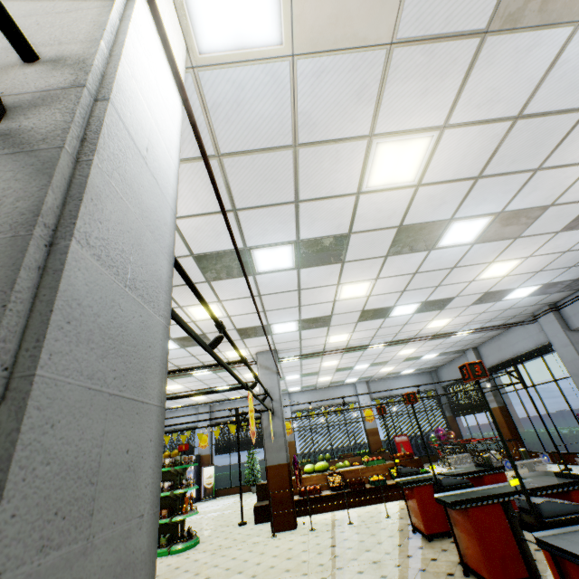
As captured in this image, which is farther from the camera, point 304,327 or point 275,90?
point 304,327

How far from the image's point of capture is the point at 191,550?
24.4ft

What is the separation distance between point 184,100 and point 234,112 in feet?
3.57

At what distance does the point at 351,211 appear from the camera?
14.6 feet

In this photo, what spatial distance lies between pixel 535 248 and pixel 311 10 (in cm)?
669

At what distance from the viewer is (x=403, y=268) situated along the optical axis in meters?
6.28

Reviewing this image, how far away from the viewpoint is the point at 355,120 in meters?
3.18

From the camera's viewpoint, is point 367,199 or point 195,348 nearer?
point 367,199

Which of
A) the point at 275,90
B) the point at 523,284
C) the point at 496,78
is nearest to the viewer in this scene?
the point at 275,90

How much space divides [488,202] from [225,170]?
4.21 m

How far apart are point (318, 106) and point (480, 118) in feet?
6.43

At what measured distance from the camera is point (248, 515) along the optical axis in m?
10.5

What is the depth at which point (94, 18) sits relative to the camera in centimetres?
120

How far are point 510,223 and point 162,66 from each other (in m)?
6.05

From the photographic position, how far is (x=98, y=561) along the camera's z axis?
650 millimetres

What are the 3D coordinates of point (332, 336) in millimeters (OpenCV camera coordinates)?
(1457, 1610, 9812)

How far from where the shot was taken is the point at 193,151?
323 centimetres

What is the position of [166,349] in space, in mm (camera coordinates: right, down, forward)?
(-497, 242, 1166)

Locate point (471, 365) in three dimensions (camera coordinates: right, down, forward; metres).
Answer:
(2.08, 0.87, 3.30)

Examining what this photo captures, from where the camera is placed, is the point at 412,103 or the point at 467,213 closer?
the point at 412,103

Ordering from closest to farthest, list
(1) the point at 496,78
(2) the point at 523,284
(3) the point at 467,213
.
(1) the point at 496,78, (3) the point at 467,213, (2) the point at 523,284

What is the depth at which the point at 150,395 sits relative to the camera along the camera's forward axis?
990 millimetres

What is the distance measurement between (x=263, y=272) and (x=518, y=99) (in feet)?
14.1
